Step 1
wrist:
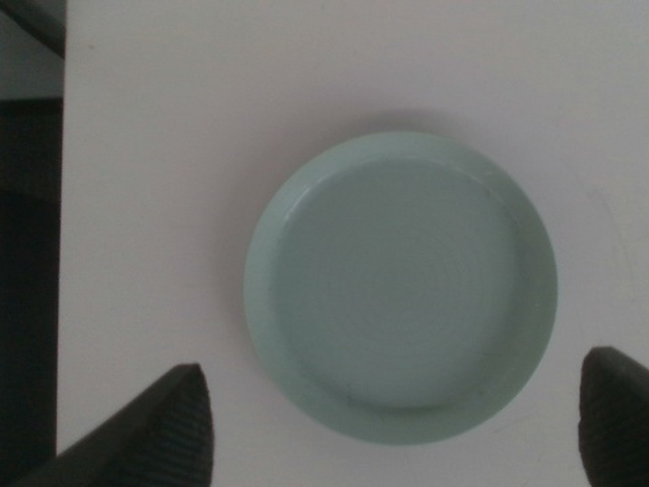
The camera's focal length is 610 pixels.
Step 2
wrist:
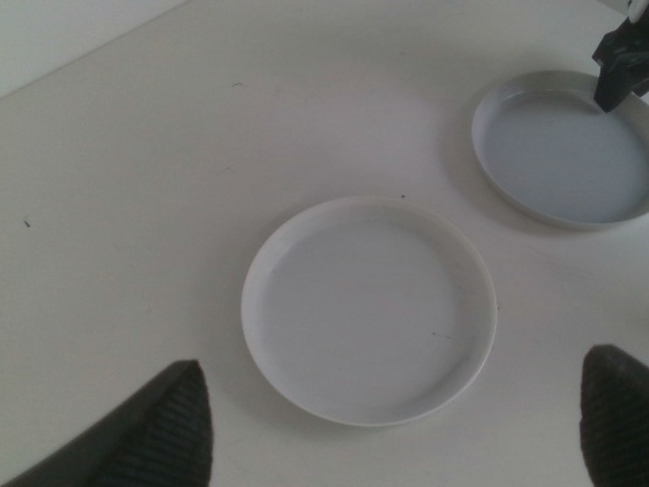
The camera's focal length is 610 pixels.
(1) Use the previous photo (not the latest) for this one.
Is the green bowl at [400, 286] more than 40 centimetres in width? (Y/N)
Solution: N.
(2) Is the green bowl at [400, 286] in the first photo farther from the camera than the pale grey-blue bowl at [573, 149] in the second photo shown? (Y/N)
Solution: N.
